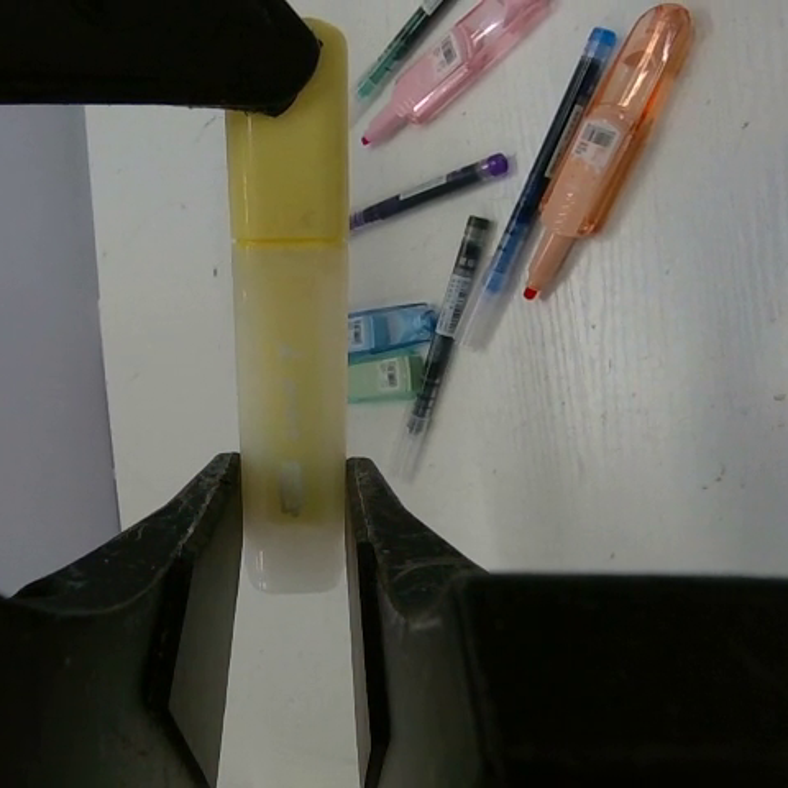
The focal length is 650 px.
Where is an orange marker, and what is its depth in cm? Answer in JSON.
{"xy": [624, 107], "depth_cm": 24.3}
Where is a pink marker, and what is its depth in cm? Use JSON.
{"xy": [486, 33], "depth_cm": 28.9}
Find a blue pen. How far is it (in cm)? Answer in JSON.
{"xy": [600, 48], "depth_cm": 25.3}
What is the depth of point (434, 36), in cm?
32.0
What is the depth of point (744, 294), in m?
0.23
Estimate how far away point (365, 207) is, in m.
0.36
